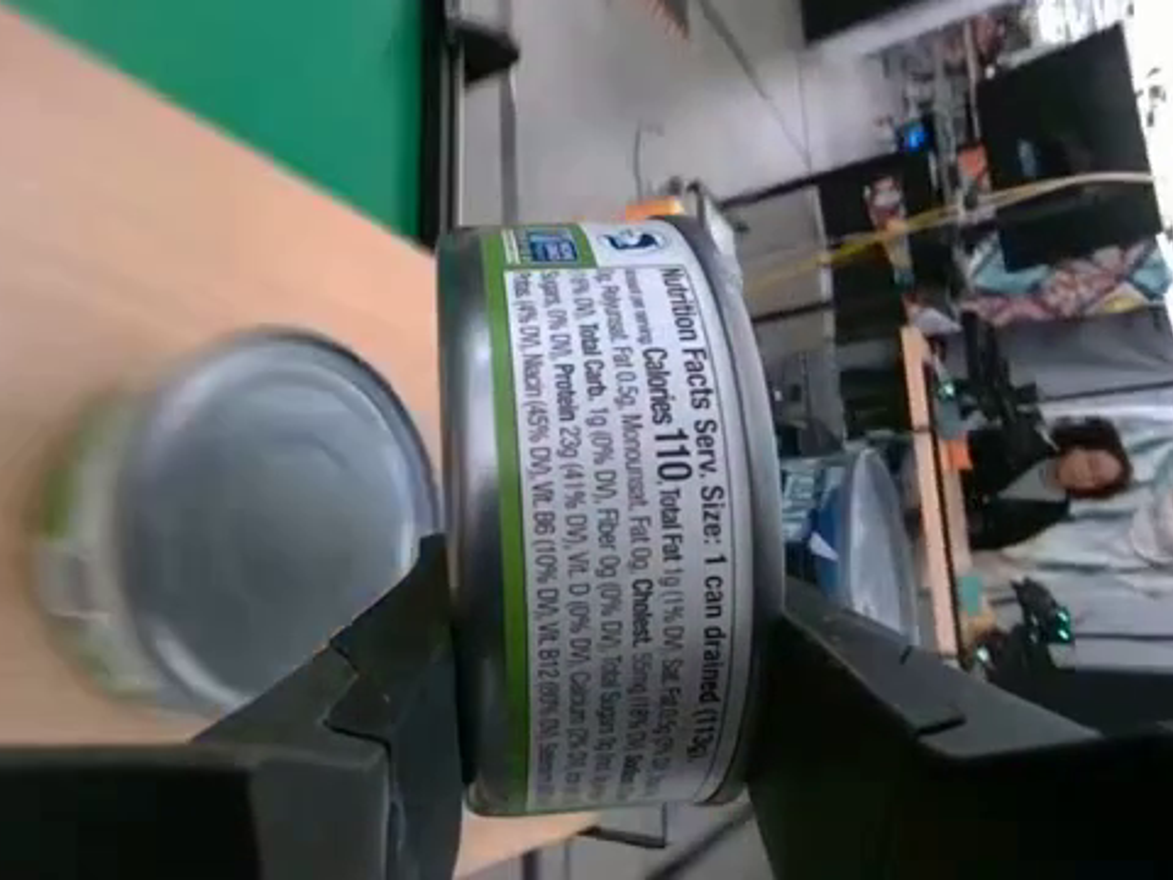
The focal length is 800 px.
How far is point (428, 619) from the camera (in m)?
0.08
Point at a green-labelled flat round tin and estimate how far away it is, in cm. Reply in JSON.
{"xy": [612, 514], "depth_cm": 8.3}
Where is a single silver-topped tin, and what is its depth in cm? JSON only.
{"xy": [228, 526], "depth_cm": 14.5}
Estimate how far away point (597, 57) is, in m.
2.72
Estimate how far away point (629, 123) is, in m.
2.88
